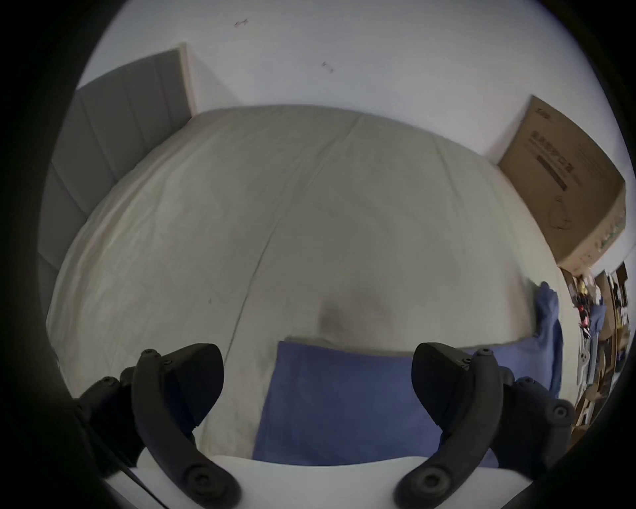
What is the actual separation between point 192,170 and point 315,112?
44.7 cm

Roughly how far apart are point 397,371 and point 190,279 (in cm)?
25.1

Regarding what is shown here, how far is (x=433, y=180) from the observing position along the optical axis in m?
0.342

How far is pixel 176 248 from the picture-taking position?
0.209 m

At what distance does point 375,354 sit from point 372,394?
4.2cm

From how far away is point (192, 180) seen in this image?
0.934ft

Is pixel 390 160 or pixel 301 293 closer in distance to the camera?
pixel 301 293

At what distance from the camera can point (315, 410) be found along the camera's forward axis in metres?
0.134

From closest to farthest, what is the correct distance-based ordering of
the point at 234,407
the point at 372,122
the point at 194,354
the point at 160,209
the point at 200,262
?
the point at 194,354 → the point at 234,407 → the point at 200,262 → the point at 160,209 → the point at 372,122

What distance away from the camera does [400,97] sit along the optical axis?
51.1cm

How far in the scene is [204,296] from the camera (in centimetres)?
18.2

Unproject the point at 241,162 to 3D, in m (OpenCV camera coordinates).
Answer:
(-0.148, -0.180, 0.317)

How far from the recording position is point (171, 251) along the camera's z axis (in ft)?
0.677

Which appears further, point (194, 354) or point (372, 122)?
point (372, 122)

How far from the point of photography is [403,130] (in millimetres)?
505

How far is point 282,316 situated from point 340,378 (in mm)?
84

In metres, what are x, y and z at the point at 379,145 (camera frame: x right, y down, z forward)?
(0.149, -0.268, 0.396)

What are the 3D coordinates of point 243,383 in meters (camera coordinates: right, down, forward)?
(-0.070, 0.121, 0.142)

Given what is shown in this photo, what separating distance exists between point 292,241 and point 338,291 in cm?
8.3

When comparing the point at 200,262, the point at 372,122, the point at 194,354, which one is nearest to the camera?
the point at 194,354

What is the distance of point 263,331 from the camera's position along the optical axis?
17.0 centimetres

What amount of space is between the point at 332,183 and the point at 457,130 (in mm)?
771

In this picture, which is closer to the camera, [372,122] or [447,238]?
[447,238]
